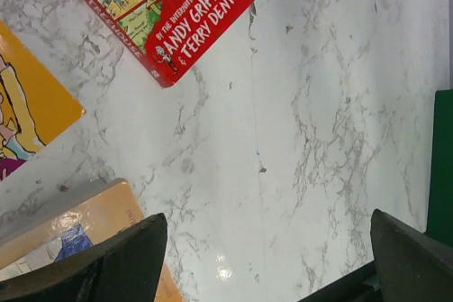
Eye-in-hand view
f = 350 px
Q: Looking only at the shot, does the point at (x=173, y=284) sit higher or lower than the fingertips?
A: lower
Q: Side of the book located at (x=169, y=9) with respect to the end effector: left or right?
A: left
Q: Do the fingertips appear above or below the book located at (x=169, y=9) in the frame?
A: below
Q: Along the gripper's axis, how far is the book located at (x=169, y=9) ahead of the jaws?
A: roughly 18.2 centimetres
